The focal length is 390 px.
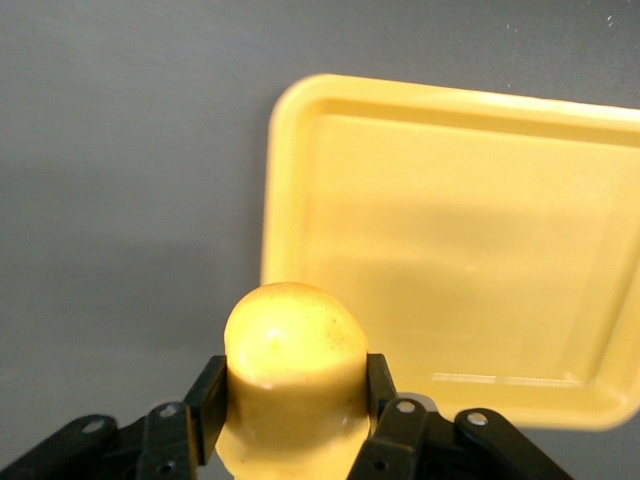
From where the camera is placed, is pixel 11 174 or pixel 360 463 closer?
pixel 360 463

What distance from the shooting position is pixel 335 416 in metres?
0.142

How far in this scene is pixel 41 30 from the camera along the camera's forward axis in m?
0.256

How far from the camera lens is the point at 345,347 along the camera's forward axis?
0.148 meters

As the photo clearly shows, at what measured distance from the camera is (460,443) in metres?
0.105

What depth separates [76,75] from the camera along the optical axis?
0.870 ft

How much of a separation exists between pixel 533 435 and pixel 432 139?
0.304m

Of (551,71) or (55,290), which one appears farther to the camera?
(55,290)

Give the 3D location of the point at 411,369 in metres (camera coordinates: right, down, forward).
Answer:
(0.078, 0.110, 0.340)

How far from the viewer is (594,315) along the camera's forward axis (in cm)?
32.9

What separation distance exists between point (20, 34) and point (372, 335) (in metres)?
0.333

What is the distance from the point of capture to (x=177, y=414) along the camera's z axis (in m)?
0.113

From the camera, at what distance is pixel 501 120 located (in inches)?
10.49

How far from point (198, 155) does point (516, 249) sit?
258 millimetres

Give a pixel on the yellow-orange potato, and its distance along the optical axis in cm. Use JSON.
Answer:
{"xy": [293, 371], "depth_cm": 13.8}

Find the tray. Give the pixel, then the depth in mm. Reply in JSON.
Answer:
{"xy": [469, 251], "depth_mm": 309}

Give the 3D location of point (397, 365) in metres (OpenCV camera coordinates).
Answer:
(0.065, 0.106, 0.338)

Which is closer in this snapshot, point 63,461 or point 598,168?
point 63,461

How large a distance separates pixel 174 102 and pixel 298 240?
132 millimetres
